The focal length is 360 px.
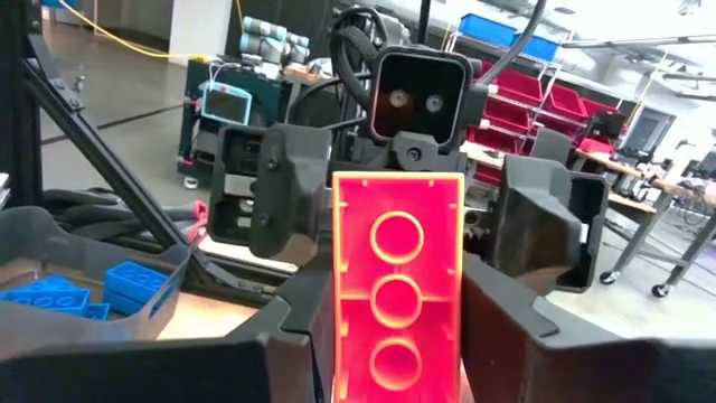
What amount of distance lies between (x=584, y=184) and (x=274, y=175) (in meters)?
0.15

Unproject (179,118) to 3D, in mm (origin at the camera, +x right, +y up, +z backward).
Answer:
(-1905, 909, -3826)

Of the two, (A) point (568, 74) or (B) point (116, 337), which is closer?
(B) point (116, 337)

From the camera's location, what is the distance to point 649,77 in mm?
4211

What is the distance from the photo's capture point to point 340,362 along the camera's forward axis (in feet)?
0.30

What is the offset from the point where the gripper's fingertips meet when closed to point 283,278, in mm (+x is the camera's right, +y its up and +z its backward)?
(-119, -89, -411)

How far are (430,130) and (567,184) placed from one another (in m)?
0.07

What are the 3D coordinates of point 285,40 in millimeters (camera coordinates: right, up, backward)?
(-491, 1095, -2425)

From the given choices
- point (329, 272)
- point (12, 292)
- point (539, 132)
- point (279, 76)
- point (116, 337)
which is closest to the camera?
point (329, 272)

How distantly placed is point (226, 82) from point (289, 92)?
15.77 inches

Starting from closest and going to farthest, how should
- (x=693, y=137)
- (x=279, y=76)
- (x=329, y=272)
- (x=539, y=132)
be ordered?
(x=329, y=272)
(x=279, y=76)
(x=693, y=137)
(x=539, y=132)

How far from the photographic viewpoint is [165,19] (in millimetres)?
4545

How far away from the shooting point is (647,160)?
316.3 cm

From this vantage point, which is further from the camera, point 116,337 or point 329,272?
point 116,337

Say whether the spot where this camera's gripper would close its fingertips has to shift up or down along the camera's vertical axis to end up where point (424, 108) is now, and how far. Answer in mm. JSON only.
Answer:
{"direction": "up", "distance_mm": 69}

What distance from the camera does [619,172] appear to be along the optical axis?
331.8 cm

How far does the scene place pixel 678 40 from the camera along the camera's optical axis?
3893 millimetres

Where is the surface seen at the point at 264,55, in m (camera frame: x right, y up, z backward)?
(-0.613, 0.964, -2.346)

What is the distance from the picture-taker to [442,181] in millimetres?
91

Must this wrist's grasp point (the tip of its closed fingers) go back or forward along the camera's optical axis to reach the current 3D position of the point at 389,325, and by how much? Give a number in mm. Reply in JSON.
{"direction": "back", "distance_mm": 20}

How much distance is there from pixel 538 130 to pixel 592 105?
2.599 ft

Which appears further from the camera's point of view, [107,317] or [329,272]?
[107,317]

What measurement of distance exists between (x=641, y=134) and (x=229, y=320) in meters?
5.09

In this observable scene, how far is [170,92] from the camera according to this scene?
4.41 meters

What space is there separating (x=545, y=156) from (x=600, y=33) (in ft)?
5.71

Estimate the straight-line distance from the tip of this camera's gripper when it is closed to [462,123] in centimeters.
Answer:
11.3

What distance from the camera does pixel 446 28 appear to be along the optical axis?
12.020ft
